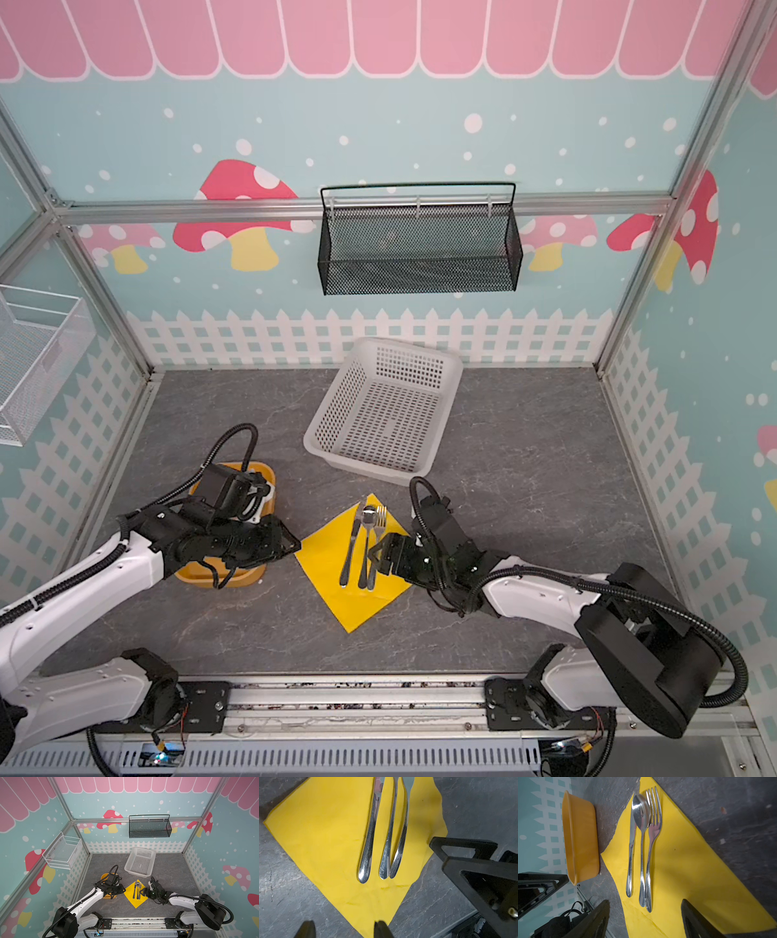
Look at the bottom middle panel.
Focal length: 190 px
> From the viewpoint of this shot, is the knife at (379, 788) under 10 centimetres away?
no
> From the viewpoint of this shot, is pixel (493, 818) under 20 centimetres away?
no
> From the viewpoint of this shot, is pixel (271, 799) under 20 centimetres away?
yes
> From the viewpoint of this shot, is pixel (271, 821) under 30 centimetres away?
yes
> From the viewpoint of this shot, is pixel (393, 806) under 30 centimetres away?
yes
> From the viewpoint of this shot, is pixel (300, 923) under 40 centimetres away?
yes
